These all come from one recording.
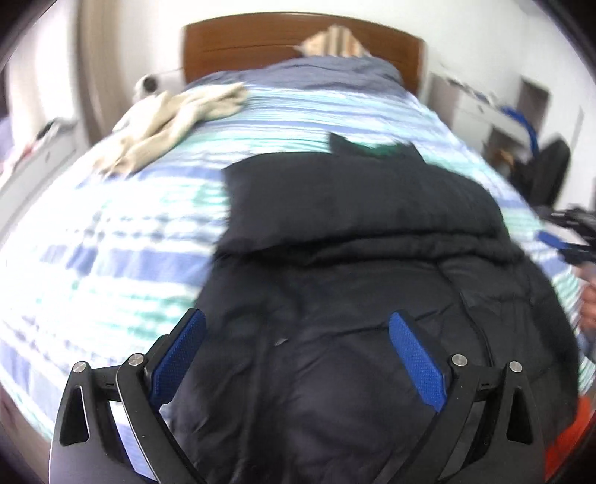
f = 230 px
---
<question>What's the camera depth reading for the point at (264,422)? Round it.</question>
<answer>5 inches</answer>
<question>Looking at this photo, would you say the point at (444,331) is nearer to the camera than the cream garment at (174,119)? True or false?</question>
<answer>true</answer>
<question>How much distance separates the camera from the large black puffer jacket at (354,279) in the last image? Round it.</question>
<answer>8 inches</answer>
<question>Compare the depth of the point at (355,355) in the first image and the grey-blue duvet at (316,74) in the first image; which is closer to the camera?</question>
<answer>the point at (355,355) in the first image</answer>
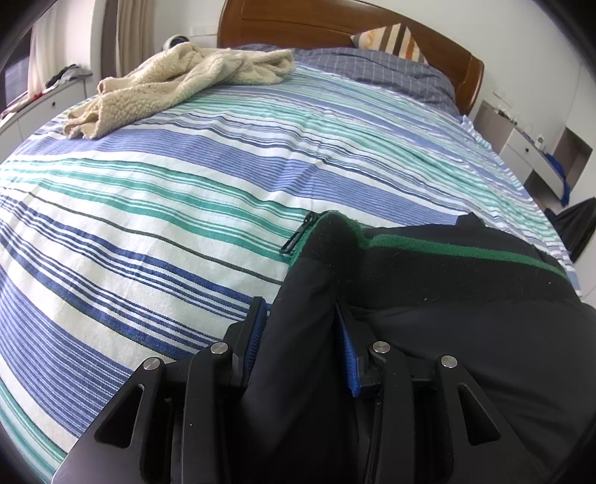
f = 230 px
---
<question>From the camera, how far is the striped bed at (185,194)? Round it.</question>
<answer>6 inches</answer>
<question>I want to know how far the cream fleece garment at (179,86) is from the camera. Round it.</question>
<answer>10 inches</answer>
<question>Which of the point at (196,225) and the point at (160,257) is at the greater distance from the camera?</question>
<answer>the point at (196,225)</answer>
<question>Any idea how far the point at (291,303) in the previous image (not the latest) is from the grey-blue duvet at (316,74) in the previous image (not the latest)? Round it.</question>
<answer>54 inches</answer>
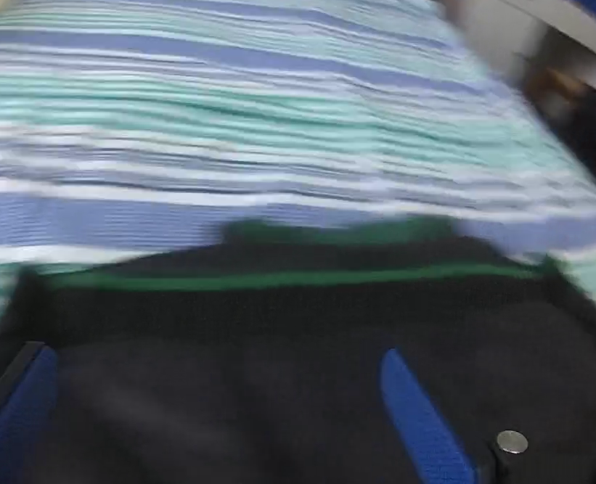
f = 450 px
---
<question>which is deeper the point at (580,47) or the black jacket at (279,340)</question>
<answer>the point at (580,47)</answer>
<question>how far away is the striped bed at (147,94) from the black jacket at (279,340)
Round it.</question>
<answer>12 inches</answer>
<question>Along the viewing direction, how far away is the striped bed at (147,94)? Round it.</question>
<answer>17 inches</answer>
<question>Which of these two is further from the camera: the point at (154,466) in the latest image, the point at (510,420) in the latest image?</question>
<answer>the point at (510,420) in the latest image</answer>
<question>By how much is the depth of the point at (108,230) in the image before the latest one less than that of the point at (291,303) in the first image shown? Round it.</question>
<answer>3 inches</answer>
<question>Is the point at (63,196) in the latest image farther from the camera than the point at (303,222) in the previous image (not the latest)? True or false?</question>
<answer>true</answer>
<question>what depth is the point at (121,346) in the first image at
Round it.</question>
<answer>6 inches</answer>
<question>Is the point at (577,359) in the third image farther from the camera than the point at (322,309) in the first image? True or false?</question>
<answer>true</answer>
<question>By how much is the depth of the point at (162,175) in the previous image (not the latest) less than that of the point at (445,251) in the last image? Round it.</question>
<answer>7 inches</answer>
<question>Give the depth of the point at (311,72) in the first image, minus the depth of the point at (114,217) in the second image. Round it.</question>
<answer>38 inches</answer>
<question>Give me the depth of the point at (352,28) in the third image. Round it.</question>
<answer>30 inches</answer>
